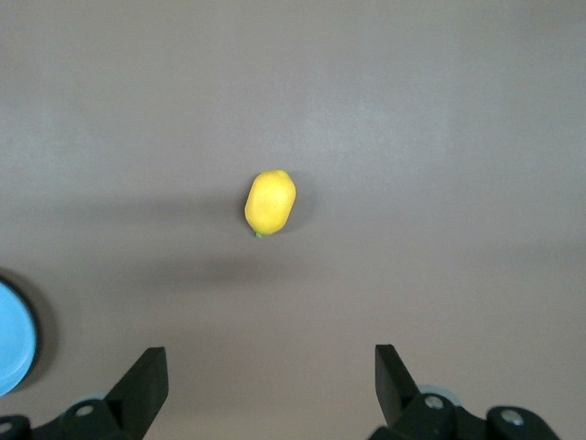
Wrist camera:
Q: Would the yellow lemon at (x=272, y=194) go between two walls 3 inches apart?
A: Yes.
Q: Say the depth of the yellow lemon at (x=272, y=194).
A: ~17.4 inches.
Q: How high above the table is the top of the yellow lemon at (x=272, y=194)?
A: ~2.2 inches.
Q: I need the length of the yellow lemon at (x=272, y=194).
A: ~3.6 inches.
